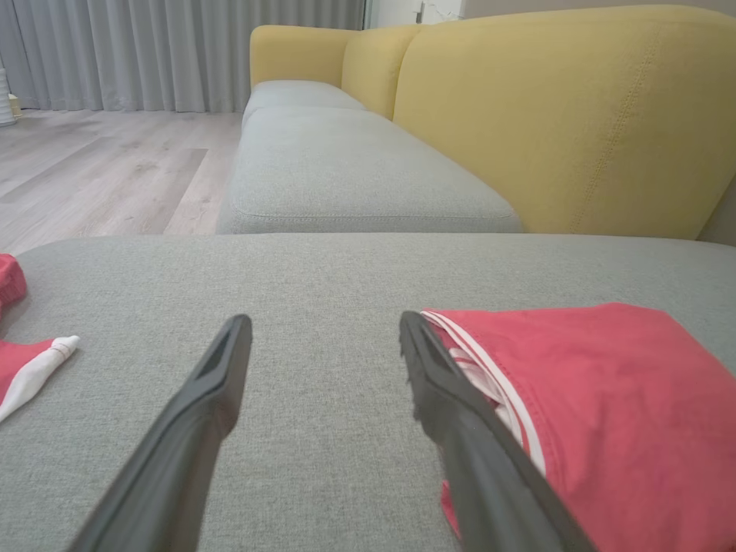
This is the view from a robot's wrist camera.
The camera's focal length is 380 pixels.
Q: Point (397, 400) or point (76, 171), farther from camera? Answer in a sentence.
A: Point (76, 171) is the more distant one.
Q: Depth of point (437, 527) from the viewer? [millimetres] Tell me briefly.
A: 186 millimeters or so.
Q: From this vantage point, how far off is point (569, 327)? [millimetres] Tell me briefly.
A: Somewhere near 275 millimeters.
Q: Which of point (423, 357) and point (725, 393) is at the greater distance from the camera? Tell me briefly.
A: Looks like point (725, 393).
Q: Please tell me the depth of point (9, 390) as seen from the camera. [millimetres] Answer in a sentence.
A: That's 198 millimeters.
Q: Could you work out the distance between point (423, 357) and point (569, 327)? [millimetres] Tell me briefly.
A: approx 226 millimeters
